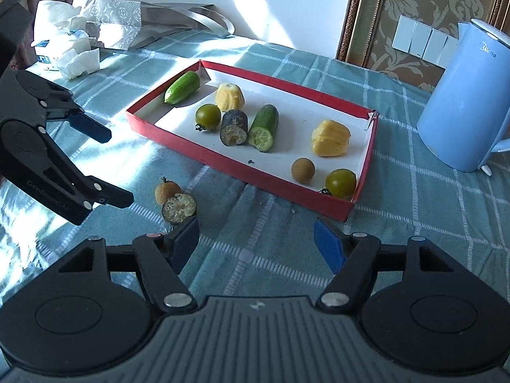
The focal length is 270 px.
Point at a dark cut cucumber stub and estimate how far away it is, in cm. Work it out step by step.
Position in the image: (234, 124)
Edges: (233, 109), (233, 145)
Apparent size = 145 - 109 = 36 px
True size ≈ 4.6 cm
Depth = focal length * true size / apparent size = 270 * 4.6 / 36 = 34.5 cm
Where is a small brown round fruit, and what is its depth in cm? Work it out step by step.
Position in the image: (302, 168)
Edges: (293, 163), (312, 177)
Apparent size = sqrt((312 - 293)^2 + (177 - 163)^2) = 24 px
True size ≈ 2.7 cm
Depth = focal length * true size / apparent size = 270 * 2.7 / 24 = 30.4 cm
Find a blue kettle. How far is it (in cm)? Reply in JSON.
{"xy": [467, 114], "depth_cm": 31.2}
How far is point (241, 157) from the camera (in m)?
0.332
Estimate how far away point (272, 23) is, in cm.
73.8
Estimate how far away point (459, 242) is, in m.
0.257
